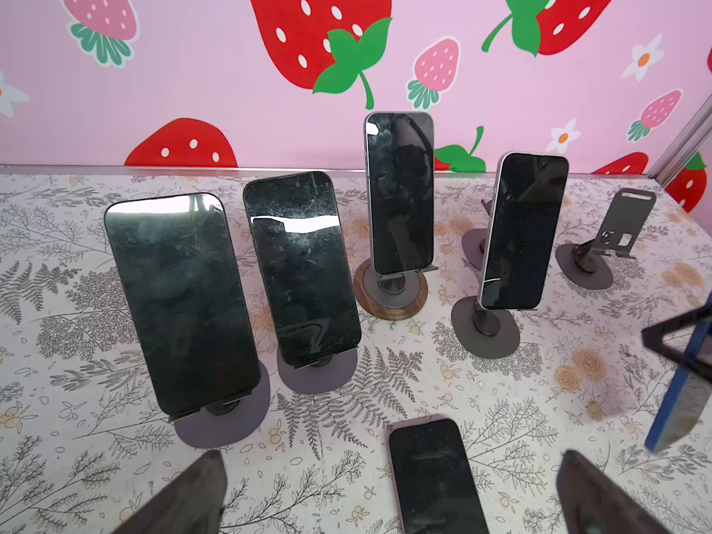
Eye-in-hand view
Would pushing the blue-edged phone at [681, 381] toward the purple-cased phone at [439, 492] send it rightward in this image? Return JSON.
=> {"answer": "no"}
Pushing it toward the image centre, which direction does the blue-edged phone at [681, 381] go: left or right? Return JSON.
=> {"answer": "left"}
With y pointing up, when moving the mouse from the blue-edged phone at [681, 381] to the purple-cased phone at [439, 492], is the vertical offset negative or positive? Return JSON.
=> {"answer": "negative"}
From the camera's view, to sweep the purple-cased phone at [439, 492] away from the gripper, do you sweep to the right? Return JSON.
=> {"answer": "yes"}
